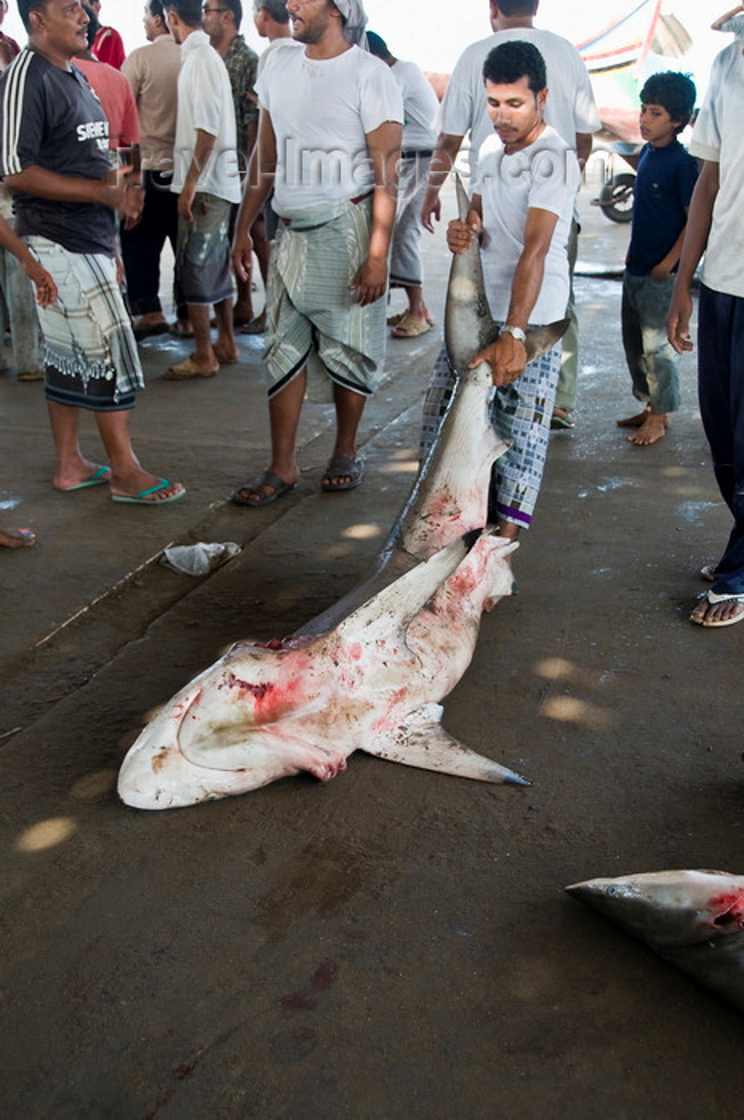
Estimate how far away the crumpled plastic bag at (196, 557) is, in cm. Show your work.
Edge pixels: (161, 561), (240, 550)
Physical size ≈ 31.0 cm
Apparent size = sqrt((240 - 161)^2 + (561 - 550)^2) = 80 px
Focal length ≈ 1030 px
Depth = focal length * physical size / apparent size = 1030 * 31.0 / 80 = 399.1 cm
